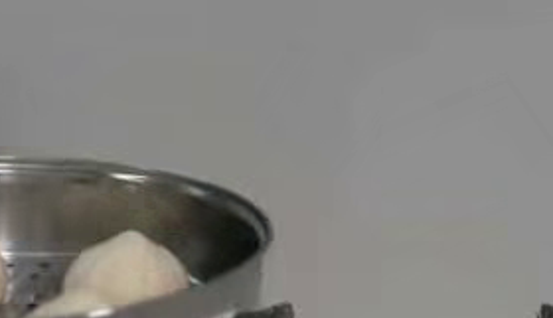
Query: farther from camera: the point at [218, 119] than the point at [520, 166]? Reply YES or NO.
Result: YES
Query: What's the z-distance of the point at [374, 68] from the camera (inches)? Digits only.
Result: 23.2
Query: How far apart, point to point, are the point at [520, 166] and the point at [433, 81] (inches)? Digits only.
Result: 4.2
